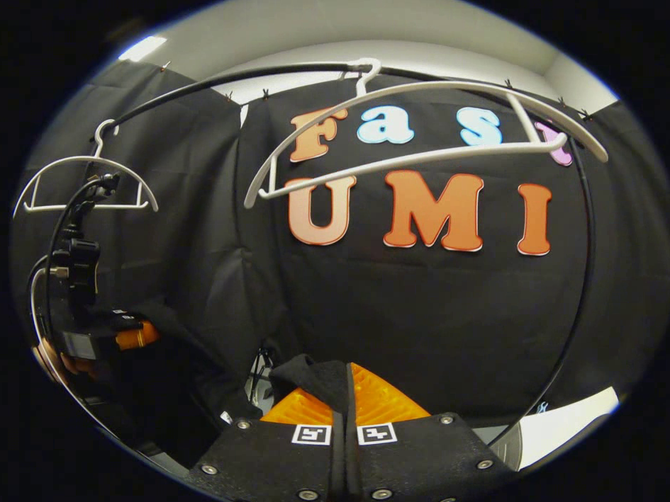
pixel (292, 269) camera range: 42.6 inches
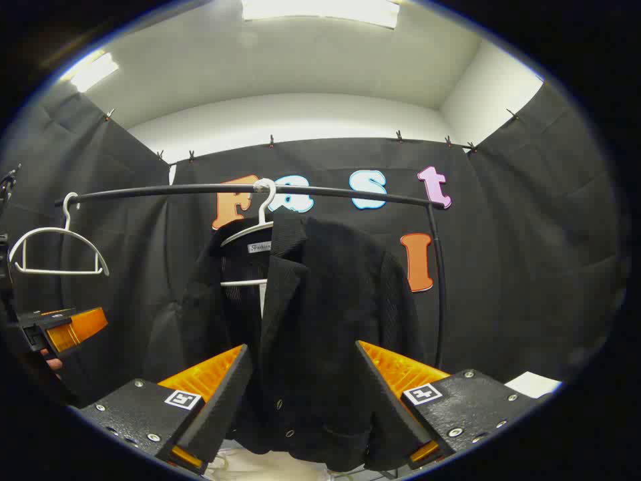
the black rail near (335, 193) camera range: 15.9 inches
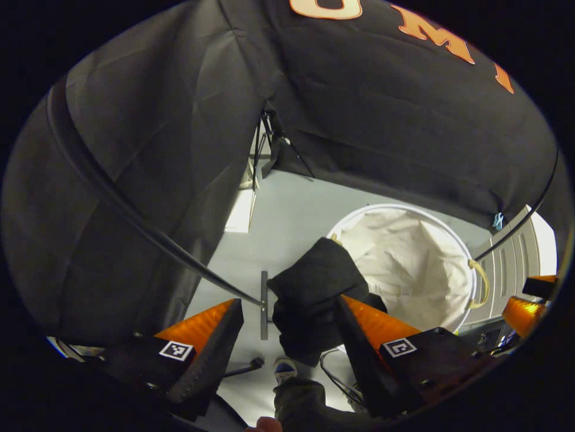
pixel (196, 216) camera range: 28.6 inches
